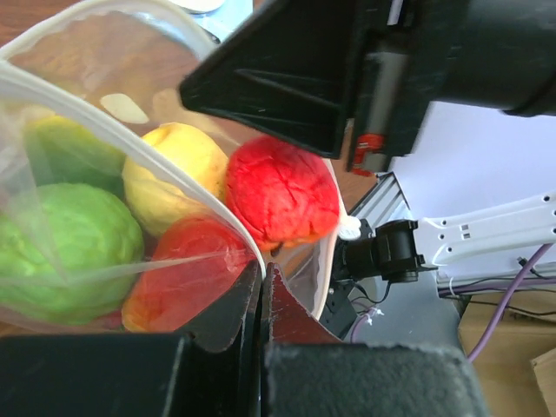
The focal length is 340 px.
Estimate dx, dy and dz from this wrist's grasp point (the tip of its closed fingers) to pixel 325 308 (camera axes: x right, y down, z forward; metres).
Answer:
(0.071, 0.122, 0.360)

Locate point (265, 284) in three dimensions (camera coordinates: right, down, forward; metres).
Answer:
(-0.006, 0.024, 0.111)

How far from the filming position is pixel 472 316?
77.0 cm

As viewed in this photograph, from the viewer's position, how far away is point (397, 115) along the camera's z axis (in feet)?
0.36

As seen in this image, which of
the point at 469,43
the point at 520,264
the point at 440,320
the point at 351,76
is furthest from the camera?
the point at 440,320

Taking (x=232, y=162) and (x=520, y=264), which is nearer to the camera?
(x=232, y=162)

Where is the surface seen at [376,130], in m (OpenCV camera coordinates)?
(0.032, -0.028, 0.118)

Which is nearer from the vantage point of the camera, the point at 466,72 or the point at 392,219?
the point at 466,72

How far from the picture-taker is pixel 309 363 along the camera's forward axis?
3.2 centimetres

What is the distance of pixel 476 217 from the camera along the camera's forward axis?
41.0 centimetres

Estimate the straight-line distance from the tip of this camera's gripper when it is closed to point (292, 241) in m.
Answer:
0.03

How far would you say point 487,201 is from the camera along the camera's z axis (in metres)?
0.69

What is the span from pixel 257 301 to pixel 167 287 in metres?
0.09

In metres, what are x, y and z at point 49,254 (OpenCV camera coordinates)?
(-0.106, 0.020, 0.152)

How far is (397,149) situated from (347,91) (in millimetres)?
28

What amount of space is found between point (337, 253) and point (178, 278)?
1.351 feet

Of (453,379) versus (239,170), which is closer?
(453,379)

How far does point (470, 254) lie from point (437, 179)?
356 mm

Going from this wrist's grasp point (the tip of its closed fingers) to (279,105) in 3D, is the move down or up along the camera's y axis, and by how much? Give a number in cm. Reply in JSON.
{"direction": "up", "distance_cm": 6.9}

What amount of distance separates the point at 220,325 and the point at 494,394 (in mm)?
834

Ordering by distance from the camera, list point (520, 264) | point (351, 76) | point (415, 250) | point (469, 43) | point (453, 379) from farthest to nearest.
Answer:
point (520, 264) → point (415, 250) → point (351, 76) → point (469, 43) → point (453, 379)

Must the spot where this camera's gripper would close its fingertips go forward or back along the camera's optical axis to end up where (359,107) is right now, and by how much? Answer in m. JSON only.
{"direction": "back", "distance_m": 0.035}

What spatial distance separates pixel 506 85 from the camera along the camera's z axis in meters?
0.10

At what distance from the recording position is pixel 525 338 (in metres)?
0.66

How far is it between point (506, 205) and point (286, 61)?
37.2cm

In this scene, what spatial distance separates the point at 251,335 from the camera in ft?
0.25

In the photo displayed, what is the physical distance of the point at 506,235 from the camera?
0.38m
